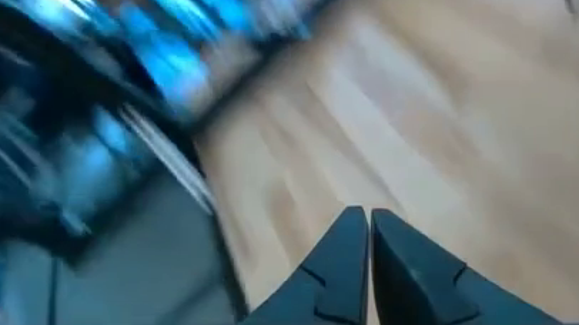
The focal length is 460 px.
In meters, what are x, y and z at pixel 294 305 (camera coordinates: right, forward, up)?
(0.001, 0.064, -0.020)

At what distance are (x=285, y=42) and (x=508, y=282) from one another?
17.37 inches

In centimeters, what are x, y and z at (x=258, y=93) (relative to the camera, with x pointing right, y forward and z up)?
(-3.9, 62.1, 9.2)

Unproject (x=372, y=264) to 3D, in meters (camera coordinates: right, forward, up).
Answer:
(0.017, 0.094, -0.021)

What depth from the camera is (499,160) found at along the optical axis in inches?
13.85

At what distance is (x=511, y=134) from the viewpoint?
355 mm

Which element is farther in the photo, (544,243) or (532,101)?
(532,101)

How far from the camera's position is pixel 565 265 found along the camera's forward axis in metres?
0.290

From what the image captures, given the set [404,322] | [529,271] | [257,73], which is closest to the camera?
[404,322]

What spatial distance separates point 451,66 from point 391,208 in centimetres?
14.9

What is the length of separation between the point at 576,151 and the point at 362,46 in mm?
272

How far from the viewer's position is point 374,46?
1.673 ft

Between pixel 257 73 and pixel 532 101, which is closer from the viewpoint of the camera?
pixel 532 101

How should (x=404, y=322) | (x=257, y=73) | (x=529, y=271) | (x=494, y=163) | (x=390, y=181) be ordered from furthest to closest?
(x=257, y=73) > (x=390, y=181) > (x=494, y=163) > (x=529, y=271) > (x=404, y=322)

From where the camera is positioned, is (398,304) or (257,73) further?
(257,73)

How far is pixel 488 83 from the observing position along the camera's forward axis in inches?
15.36

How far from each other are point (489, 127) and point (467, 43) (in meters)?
0.101

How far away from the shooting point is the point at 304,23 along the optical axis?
0.627 m

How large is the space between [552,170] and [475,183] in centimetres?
5.8

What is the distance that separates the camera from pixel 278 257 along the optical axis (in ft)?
1.518

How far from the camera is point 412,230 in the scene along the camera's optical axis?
9.1 centimetres

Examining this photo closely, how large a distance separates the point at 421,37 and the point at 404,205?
0.616 ft

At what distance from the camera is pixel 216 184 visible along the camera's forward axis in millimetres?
590
